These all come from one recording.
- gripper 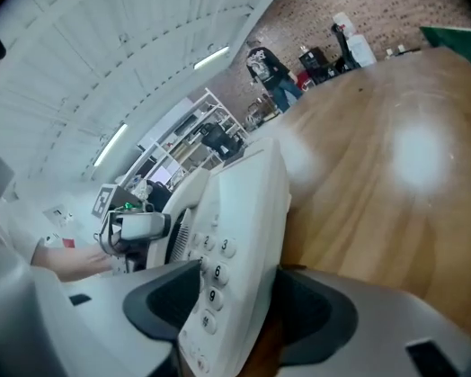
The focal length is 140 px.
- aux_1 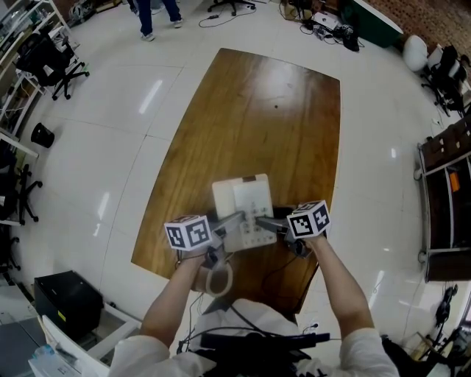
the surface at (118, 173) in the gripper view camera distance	361 centimeters
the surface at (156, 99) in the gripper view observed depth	299 centimeters
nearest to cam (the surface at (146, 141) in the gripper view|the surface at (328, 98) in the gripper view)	the surface at (328, 98) in the gripper view
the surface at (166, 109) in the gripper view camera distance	343 centimeters
